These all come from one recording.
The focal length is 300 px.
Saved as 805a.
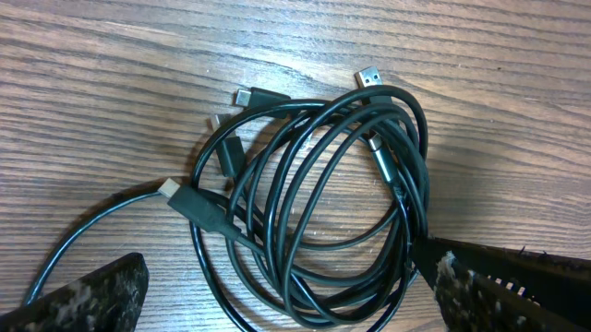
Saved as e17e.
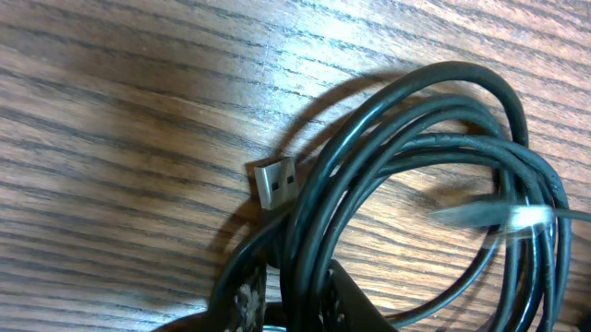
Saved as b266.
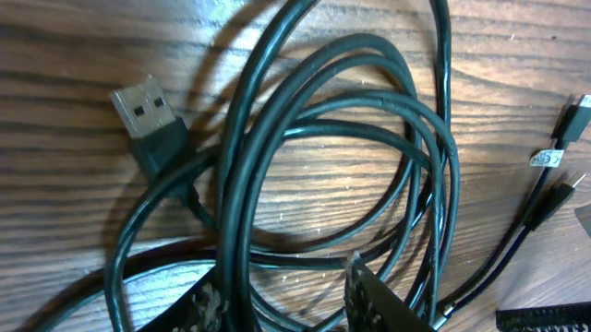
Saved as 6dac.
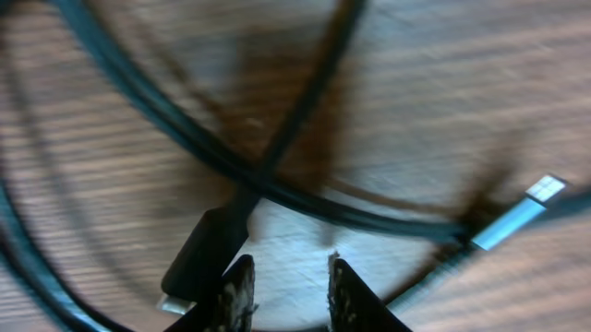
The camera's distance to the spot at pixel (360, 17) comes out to 7.9 cm.
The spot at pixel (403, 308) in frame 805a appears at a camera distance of 20.7 cm.
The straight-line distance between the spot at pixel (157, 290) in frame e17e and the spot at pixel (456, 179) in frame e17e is 10.9 cm.
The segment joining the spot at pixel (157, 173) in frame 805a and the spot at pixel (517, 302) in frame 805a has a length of 14.7 cm.
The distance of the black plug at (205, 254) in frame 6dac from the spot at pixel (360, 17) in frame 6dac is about 7.9 cm.
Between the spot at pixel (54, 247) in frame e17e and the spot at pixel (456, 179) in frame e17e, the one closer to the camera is the spot at pixel (54, 247) in frame e17e.
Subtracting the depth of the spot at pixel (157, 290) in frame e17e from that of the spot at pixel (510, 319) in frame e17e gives 4.2 cm.
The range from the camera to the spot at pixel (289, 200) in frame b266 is 11.5 cm.
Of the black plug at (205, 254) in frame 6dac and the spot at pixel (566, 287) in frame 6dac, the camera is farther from the spot at pixel (566, 287) in frame 6dac.
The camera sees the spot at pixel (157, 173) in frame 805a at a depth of 14.9 cm.
